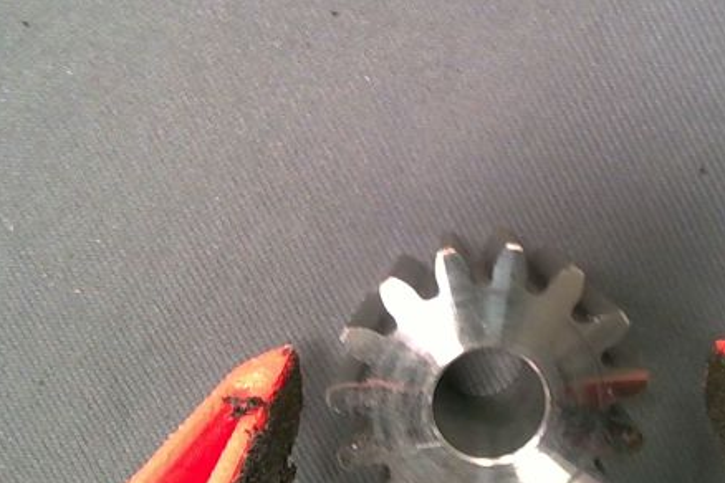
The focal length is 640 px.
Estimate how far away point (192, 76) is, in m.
0.10
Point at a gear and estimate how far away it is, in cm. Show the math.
Position in the image: (482, 394)
Edges: (343, 337), (605, 452)
Apparent size = sqrt((605 - 343)^2 + (452 - 337)^2) = 286 px
Real size: about 4.1 cm
Distance = focal length * real size / apparent size = 640 * 4.1 / 286 = 9.2 cm
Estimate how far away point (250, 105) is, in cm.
10.5
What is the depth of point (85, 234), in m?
0.10
